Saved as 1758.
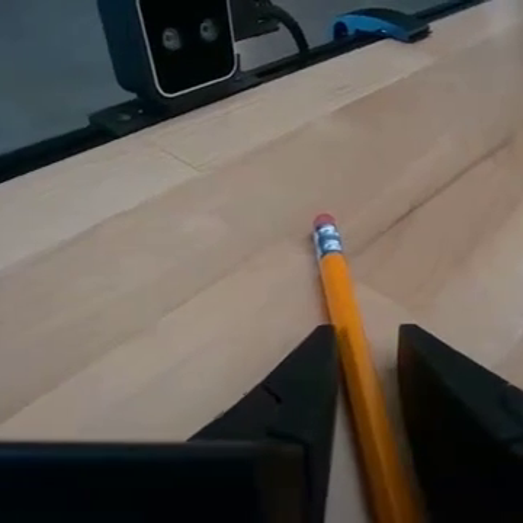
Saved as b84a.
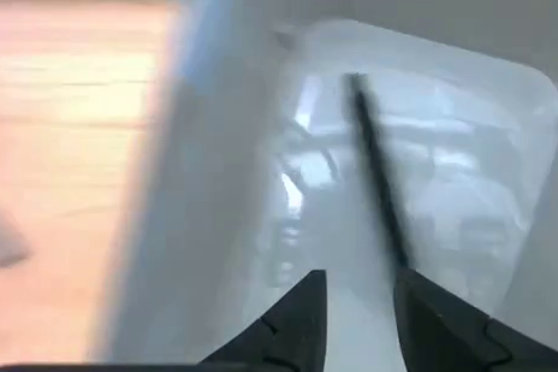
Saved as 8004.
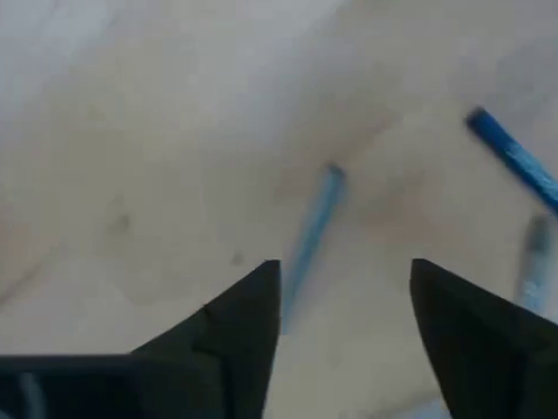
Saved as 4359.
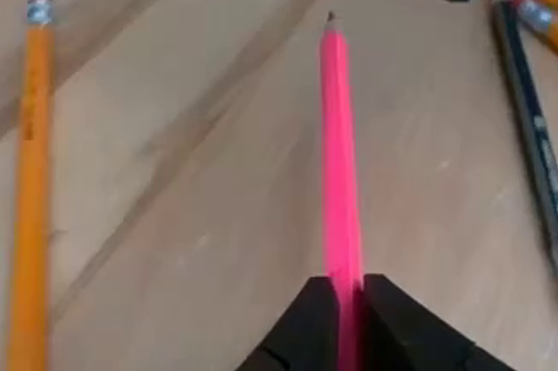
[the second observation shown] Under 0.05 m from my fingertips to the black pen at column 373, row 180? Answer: No.
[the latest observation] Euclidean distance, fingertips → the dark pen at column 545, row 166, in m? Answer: 0.086 m.
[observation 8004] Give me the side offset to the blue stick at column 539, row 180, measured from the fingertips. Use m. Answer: Right by 0.081 m.
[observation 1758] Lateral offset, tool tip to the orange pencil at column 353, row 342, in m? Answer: Left by 0.003 m.
